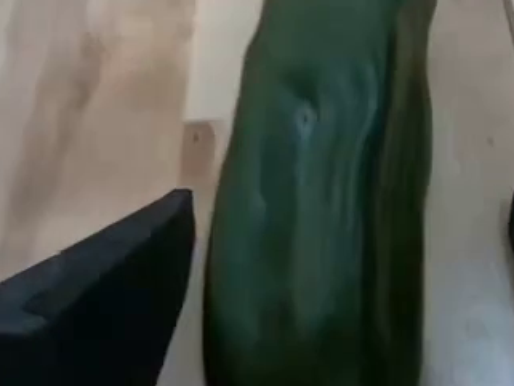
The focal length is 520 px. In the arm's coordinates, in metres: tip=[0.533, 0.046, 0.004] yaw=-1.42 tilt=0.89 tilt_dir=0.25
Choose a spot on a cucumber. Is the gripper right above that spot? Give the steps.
Cucumber: pixel (321, 148)
Spot straight below the gripper: (356, 210)
Offset right in the image ≈ -0.005 m
Offset up in the image ≈ 0.002 m
Image right, in the arm's axes = (cos(yaw), sin(yaw)) = (cos(-1.42), sin(-1.42)) = (0.150, -0.989)
Image up, in the arm's axes = (-sin(yaw), cos(yaw)) = (0.989, 0.150)
Move = offset right · image right + offset up · image up = -0.005 · (0.150, -0.989) + 0.002 · (0.989, 0.150) = (0.001, 0.005) m
New position = tip + move = (0.533, 0.046) + (0.001, 0.005) = (0.534, 0.051) m
Distance to move = √(0.001² + 0.005²) = 0.005 m
Lined up (within 0.02 m)? 0.005 < 0.02, so yes
